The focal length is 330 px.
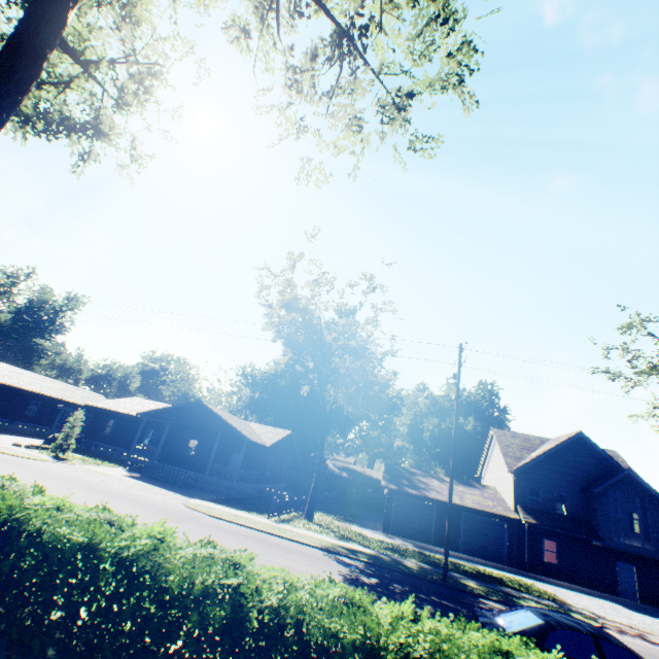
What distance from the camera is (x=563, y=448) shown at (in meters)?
28.1

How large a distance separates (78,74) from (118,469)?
92.3 ft

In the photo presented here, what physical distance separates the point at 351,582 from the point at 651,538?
2599cm

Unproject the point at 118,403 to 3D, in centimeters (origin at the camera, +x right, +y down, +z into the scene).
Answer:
(-2406, 841, 3766)

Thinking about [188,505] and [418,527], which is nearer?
[188,505]

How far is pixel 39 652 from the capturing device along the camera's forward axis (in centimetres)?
503

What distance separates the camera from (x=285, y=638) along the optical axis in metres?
4.39

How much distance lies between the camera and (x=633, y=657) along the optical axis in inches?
261

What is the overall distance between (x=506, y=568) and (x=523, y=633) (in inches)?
859

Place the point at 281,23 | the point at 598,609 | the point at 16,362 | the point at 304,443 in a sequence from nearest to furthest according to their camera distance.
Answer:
the point at 281,23 < the point at 598,609 < the point at 304,443 < the point at 16,362

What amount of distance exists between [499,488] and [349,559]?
21411 millimetres

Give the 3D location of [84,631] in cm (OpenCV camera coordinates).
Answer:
(-349, 431, 470)

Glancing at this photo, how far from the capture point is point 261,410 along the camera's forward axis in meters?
56.0

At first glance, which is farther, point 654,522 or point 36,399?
point 36,399

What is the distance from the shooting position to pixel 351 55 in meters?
7.88

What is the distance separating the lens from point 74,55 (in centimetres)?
695

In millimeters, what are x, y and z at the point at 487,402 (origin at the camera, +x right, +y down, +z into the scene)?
(33728, 15491, 70312)

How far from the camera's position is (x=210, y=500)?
2217 cm

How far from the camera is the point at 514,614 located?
766cm

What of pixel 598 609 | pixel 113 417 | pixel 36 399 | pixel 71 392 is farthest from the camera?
pixel 71 392

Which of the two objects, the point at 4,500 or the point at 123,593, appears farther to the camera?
the point at 4,500

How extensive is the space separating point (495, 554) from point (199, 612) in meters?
28.9

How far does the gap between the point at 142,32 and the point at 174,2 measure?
472 cm
